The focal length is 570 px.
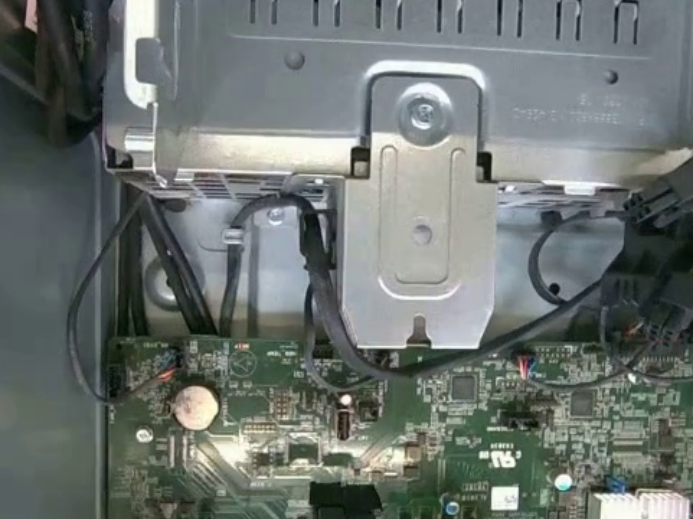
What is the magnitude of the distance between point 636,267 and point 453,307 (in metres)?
0.080

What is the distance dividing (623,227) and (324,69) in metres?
0.193

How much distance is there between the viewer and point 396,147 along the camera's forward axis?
181 mm

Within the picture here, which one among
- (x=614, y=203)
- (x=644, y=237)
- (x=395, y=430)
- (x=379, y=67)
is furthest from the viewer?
(x=395, y=430)

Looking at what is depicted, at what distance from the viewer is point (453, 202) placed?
0.184 m

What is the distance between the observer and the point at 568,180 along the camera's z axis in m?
0.192

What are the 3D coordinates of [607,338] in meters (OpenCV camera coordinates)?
(0.124, 0.038, 0.276)

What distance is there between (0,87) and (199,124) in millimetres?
55

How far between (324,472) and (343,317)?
0.114m

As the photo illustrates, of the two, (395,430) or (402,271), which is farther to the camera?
(395,430)

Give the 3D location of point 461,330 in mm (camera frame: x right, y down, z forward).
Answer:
(37, 23, 184)

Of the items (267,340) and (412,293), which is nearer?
(412,293)

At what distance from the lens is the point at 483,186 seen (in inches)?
7.29

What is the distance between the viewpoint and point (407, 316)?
7.16 inches

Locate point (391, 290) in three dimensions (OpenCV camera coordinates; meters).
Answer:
(0.014, 0.010, 0.181)

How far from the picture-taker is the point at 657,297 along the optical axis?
7.65 inches

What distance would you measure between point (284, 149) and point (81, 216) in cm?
9.9

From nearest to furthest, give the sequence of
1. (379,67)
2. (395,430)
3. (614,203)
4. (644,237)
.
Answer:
(379,67) → (644,237) → (614,203) → (395,430)

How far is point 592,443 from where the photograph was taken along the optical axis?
0.279 m

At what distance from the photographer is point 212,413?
0.250 meters

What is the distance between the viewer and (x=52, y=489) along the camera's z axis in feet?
0.637

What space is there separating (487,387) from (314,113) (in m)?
0.161
